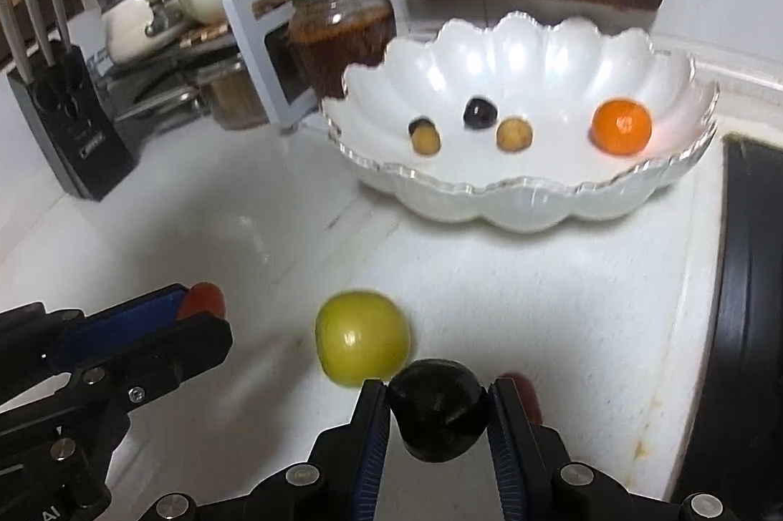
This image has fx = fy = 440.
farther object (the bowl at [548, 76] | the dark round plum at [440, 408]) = The bowl
